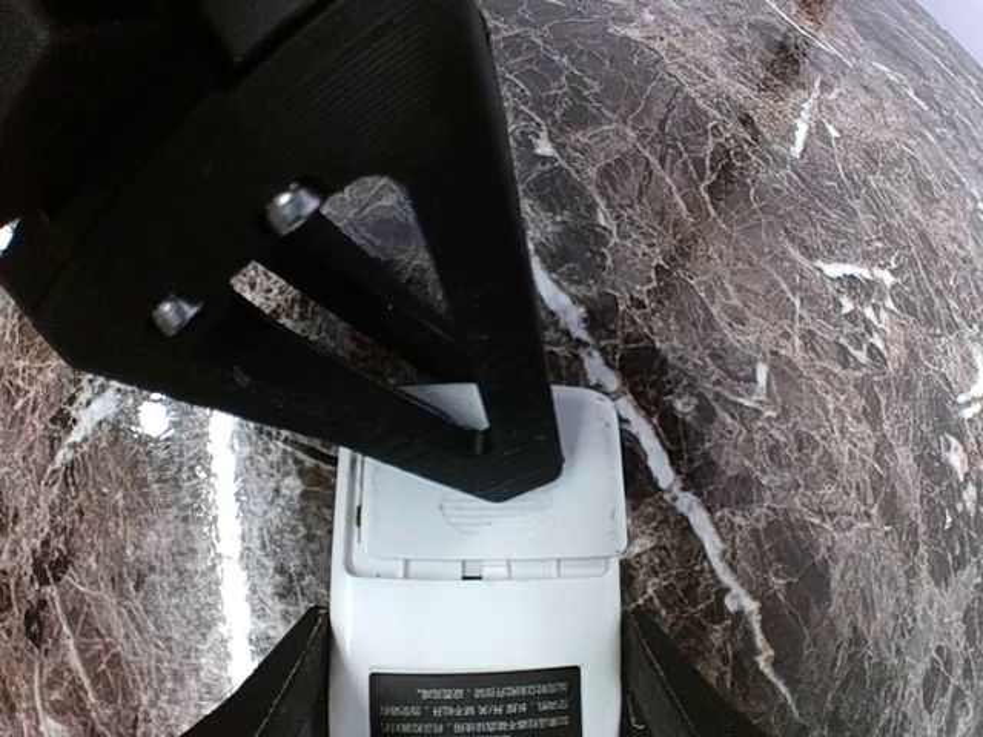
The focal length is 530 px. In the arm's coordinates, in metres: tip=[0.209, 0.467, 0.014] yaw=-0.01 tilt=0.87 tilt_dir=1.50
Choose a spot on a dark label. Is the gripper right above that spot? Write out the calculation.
Dark label: pixel (516, 702)
Going straight down, the gripper lands at: (479, 636)
Gap right in the image ≈ 0.005 m
Gap up in the image ≈ -0.011 m
Image right, in the arm's axes = (cos(yaw), sin(yaw)) = (cos(-0.01), sin(-0.01)) = (1.000, -0.010)
Image up, in the arm's axes = (-sin(yaw), cos(yaw)) = (0.010, 1.000)
Move = gap right * image right + gap up * image up = 0.005 * (1.000, -0.010) + (-0.011) * (0.010, 1.000) = (0.005, -0.011) m
Target = tip + move = (0.209, 0.467) + (0.005, -0.011) = (0.214, 0.456) m
Distance to move = sqrt(0.005^2 + (-0.011)^2) = 0.012 m
Lined up (within 0.02 m)? 0.012 < 0.02, so yes
